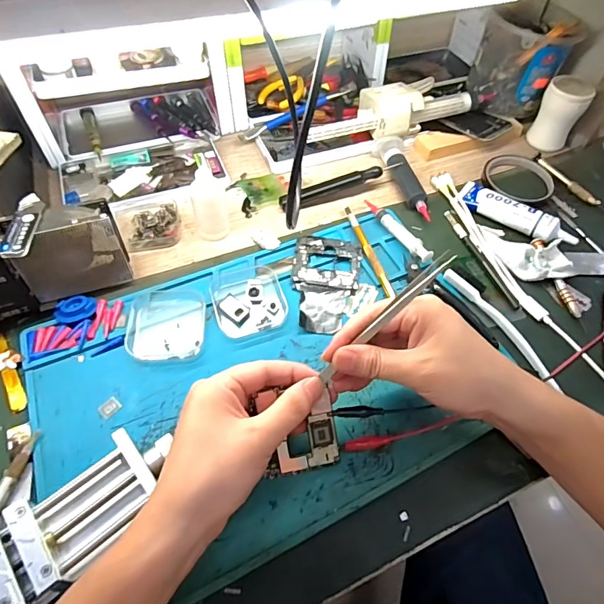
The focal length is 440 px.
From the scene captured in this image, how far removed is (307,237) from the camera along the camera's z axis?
0.450 meters

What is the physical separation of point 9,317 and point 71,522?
0.607 ft

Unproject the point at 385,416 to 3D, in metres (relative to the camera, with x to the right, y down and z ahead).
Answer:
(0.068, 0.091, 0.357)

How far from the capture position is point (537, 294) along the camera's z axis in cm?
42.1

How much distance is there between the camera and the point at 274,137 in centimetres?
55.8

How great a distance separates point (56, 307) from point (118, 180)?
0.177 m

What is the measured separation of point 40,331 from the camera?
1.281ft

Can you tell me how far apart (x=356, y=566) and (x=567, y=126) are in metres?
0.550

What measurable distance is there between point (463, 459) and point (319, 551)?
0.125 meters

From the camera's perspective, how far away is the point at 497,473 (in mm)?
335

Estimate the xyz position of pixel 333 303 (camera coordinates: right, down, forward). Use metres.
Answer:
(0.031, 0.000, 0.416)

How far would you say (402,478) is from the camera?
333mm

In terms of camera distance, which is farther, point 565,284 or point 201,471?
point 565,284

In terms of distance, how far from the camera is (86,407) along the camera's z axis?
36.1 cm

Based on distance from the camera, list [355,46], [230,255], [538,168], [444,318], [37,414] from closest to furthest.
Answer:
[444,318] → [37,414] → [230,255] → [538,168] → [355,46]

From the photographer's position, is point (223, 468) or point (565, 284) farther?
point (565, 284)

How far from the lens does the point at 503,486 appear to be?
33.0 centimetres

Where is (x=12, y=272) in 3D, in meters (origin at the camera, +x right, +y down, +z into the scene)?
(-0.229, -0.025, 0.362)

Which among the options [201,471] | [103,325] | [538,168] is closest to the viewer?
[201,471]

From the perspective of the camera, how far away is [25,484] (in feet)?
1.079

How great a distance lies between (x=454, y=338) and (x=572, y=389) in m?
0.159

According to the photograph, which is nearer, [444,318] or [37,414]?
[444,318]

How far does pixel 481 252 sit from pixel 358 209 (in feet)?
0.463
